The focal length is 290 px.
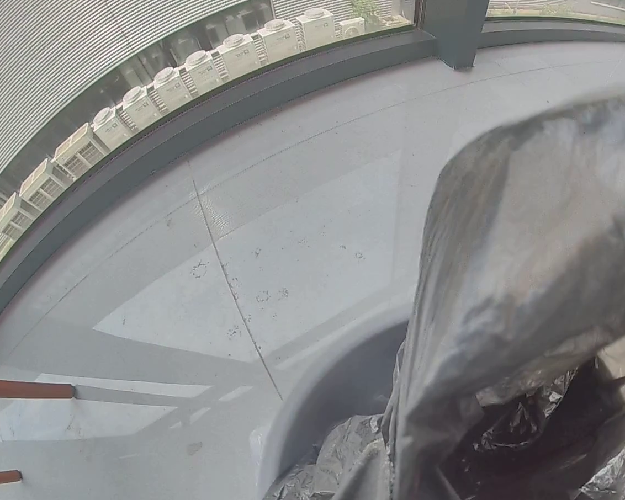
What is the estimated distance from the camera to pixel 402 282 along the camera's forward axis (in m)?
0.395

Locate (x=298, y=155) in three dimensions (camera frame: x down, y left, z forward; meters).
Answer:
(-0.174, 0.030, 0.543)

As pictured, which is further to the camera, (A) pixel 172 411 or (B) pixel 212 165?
(B) pixel 212 165

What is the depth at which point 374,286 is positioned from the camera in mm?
401

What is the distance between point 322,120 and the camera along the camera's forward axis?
579 millimetres

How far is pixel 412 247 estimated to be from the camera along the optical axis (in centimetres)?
41.6

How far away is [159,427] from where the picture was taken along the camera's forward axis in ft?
1.226

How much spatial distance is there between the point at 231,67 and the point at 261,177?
27.6 cm

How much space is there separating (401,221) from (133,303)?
47.1 centimetres

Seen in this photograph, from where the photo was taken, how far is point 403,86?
0.593 m

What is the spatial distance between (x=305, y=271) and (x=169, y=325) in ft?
0.769

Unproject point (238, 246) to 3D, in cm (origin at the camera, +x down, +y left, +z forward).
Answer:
(-0.7, 11.9, 47.9)

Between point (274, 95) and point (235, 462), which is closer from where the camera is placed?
point (235, 462)

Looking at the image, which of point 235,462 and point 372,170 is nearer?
point 235,462

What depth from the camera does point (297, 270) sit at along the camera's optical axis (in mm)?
438

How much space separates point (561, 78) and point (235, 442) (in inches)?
43.38

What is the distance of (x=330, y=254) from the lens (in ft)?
1.435

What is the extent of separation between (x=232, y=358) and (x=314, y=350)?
4.77 inches

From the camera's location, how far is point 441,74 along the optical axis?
1.970 ft

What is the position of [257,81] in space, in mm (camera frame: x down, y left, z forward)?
(-362, 132, 601)

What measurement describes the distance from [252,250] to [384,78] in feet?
1.614
